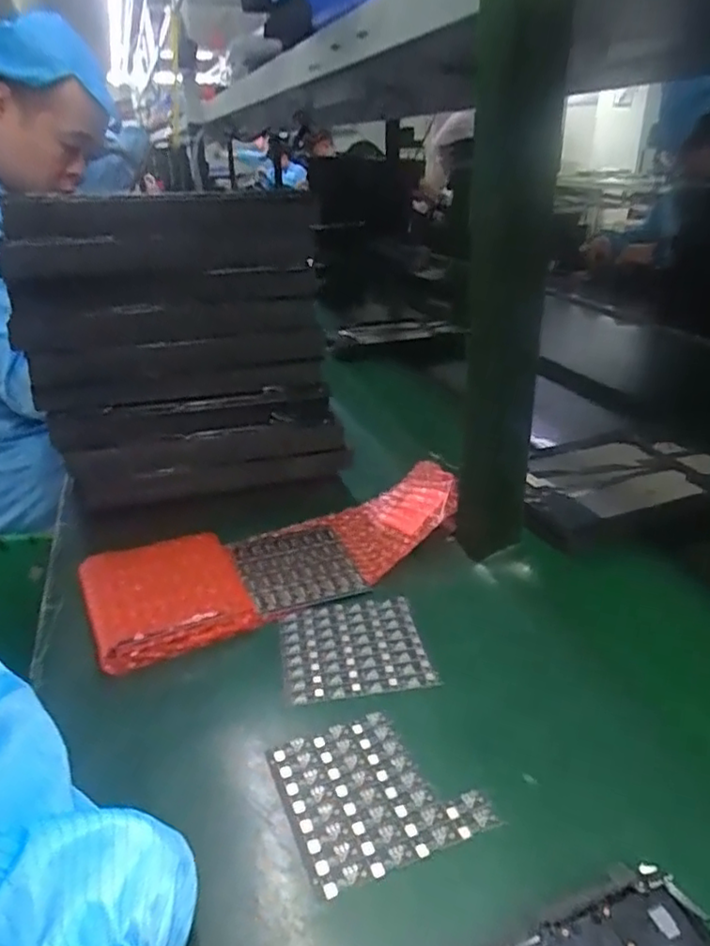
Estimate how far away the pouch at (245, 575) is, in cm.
54.4
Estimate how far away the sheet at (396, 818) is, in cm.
36.2
